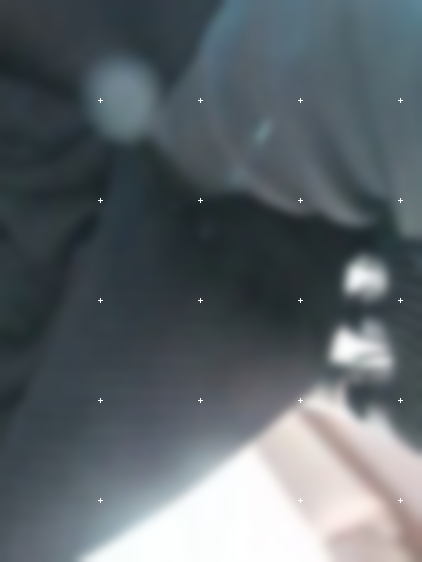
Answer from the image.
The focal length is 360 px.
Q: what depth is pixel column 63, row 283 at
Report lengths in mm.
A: 62
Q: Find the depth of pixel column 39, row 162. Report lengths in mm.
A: 62
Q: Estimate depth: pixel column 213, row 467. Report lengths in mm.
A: 71
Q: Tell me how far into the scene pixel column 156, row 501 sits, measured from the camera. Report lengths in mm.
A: 66
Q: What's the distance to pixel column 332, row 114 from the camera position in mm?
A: 48
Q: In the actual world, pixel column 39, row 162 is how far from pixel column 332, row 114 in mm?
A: 49
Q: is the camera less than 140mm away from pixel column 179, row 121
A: yes
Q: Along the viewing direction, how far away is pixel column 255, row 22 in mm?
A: 49
